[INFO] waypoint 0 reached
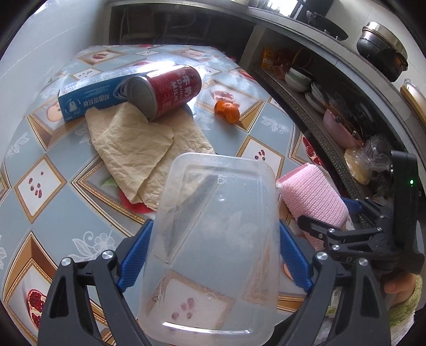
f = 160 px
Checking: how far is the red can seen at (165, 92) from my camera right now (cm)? 16.4
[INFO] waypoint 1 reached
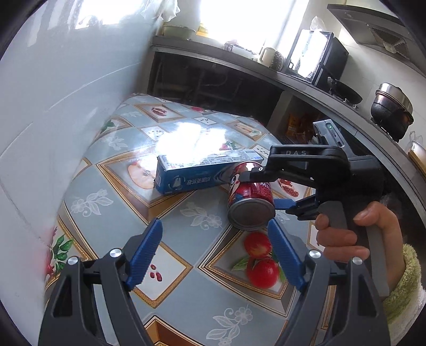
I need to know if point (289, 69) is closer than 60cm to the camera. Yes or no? No.
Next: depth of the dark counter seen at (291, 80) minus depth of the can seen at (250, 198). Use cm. 69.1
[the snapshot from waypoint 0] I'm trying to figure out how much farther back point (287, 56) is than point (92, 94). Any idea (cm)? 69.2
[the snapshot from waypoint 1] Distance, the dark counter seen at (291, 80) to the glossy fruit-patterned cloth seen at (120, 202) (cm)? 119.7
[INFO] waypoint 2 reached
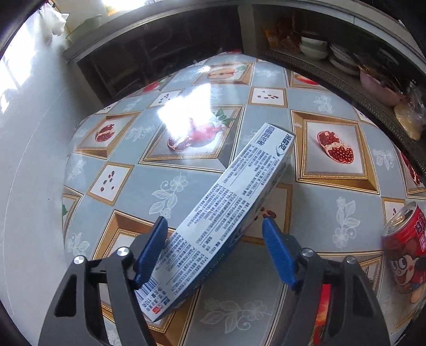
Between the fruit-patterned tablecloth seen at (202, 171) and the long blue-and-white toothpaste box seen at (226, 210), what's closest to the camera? long blue-and-white toothpaste box
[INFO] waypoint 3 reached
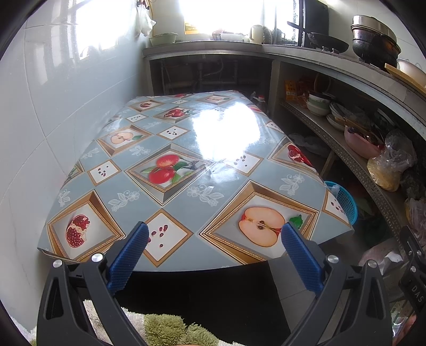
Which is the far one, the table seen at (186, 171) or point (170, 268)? table seen at (186, 171)
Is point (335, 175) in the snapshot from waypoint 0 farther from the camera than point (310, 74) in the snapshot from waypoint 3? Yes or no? No.
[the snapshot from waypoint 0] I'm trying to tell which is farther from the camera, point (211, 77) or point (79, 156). point (211, 77)
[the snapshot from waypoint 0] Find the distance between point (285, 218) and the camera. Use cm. 18.2
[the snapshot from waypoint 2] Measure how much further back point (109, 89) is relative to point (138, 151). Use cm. 75.5
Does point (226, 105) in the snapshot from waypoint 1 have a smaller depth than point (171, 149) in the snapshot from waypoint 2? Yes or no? No.
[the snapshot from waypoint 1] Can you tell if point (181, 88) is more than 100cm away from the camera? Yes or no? Yes.
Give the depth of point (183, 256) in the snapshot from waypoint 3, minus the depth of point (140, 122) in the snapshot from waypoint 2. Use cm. -9.2
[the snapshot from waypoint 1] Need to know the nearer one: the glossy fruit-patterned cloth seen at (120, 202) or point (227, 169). glossy fruit-patterned cloth seen at (120, 202)
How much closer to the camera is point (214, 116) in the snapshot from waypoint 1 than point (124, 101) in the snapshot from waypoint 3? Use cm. 11.5
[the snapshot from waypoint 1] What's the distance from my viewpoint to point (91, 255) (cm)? 12.2
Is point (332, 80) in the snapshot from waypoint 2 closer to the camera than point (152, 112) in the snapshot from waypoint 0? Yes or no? No.
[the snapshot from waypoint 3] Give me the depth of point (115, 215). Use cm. 22.6
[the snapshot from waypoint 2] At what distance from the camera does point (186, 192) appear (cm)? 18.4
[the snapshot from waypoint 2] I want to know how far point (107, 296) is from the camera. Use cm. 12.0
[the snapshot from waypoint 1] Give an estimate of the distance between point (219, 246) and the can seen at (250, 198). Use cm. 7.3
